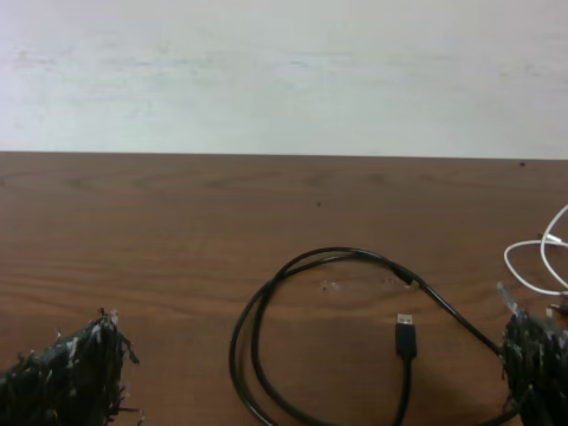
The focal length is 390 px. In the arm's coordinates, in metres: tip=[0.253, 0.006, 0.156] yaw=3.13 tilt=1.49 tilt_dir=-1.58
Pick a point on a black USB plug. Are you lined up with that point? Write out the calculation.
Black USB plug: pixel (406, 329)
Spot straight below the gripper: below the image
Gap right in the image ≈ 0.080 m
Gap up in the image ≈ 0.157 m
Image right, in the arm's axes = (cos(yaw), sin(yaw)) = (cos(3.13), sin(3.13)) = (-1.000, 0.012)
Image up, in the arm's axes = (-sin(yaw), cos(yaw)) = (-0.012, -1.000)
Move = gap right · image right + gap up · image up = 0.080 · (-1.000, 0.012) + 0.157 · (-0.012, -1.000) = (-0.082, -0.156) m
Goal = tip + move = (0.253, 0.006) + (-0.082, -0.156) = (0.171, -0.150) m
Length of the move = √((-0.082)² + (-0.156)²) = 0.176 m
Lined up (within 0.02 m)? 0.176 ≥ 0.02, so no
